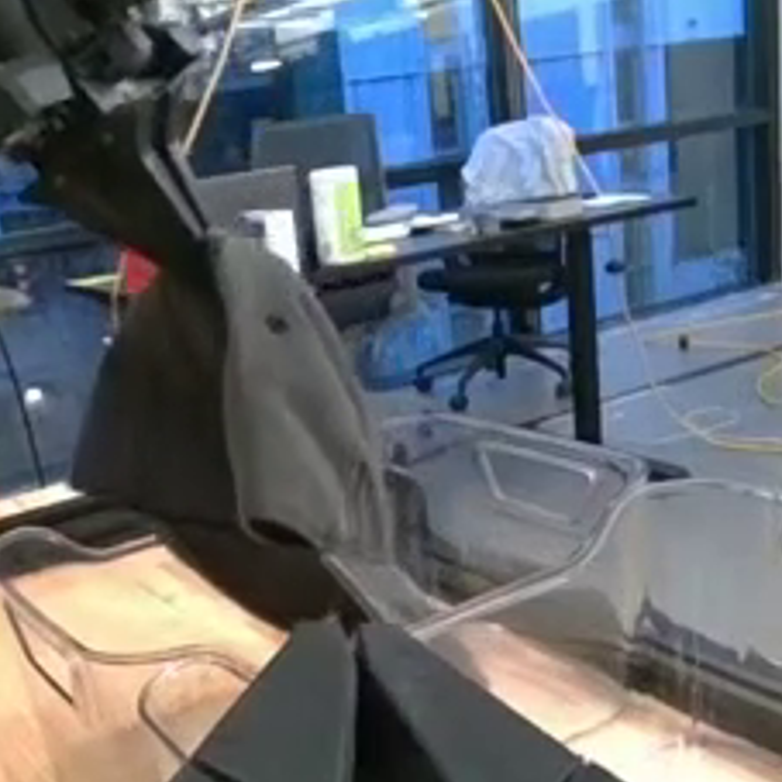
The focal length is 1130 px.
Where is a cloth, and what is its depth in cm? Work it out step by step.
Pixel: (225, 442)
Endpoints: (176, 544), (332, 325)
Apparent size = sqrt((332 - 176)^2 + (544 - 325)^2) = 269 px
Physical size: about 10.3 cm
Depth = focal length * physical size / apparent size = 1130 * 10.3 / 269 = 43.3 cm
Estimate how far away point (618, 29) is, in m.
4.715
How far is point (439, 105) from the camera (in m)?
4.325
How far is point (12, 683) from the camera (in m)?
0.599
